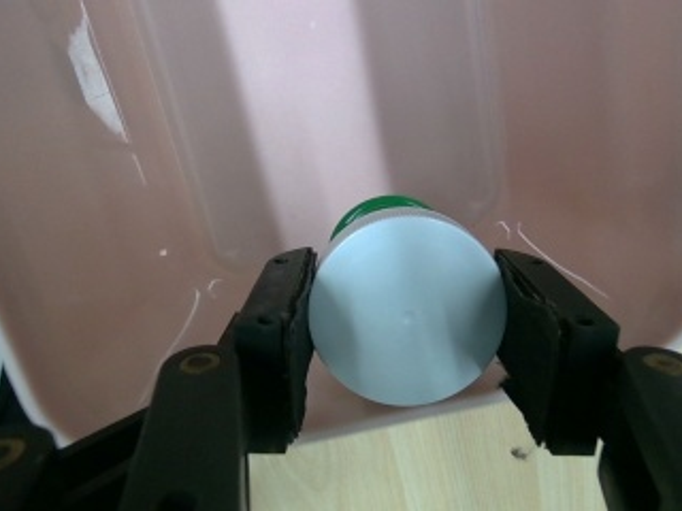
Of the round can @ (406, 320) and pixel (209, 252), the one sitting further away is pixel (209, 252).
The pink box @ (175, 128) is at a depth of 207 mm.
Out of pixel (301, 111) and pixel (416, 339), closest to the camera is pixel (416, 339).
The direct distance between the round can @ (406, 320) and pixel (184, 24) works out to 172 mm.
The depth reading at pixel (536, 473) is 270 mm.
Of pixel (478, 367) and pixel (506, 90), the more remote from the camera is pixel (506, 90).
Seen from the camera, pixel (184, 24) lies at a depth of 195 mm.
